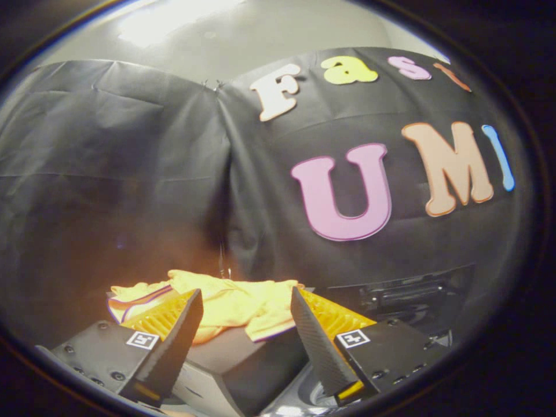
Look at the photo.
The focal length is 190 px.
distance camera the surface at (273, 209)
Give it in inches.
29.0 in

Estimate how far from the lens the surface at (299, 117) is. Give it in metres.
0.704 m

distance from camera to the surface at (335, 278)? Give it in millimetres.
625 mm

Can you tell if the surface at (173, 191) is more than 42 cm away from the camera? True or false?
true

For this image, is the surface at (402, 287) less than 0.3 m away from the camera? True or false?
false

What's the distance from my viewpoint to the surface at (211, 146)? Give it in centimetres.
72.5 cm

